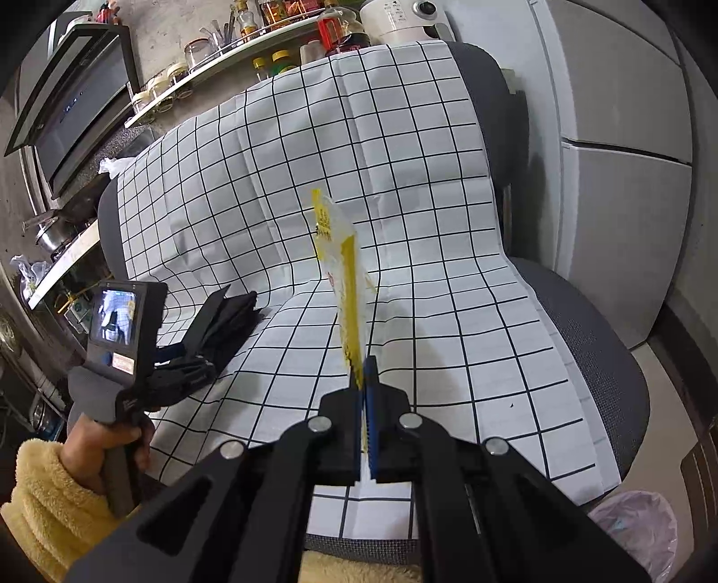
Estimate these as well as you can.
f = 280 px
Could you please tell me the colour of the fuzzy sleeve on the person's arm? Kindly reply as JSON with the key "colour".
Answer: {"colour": "yellow"}
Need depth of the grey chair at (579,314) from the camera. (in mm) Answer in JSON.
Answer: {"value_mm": 222}
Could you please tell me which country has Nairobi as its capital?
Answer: Kenya
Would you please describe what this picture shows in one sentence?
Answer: A black gripper holds a thin yellow and clear packet in front of a seat draped with a checked cloth, while a hand at the left holds a device with a small screen, with kitchen shelves and a range hood in the background.
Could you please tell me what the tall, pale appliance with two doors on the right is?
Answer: A refrigerator
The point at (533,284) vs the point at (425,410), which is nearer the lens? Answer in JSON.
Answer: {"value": "point at (425,410)"}
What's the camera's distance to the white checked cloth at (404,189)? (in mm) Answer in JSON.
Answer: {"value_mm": 356}
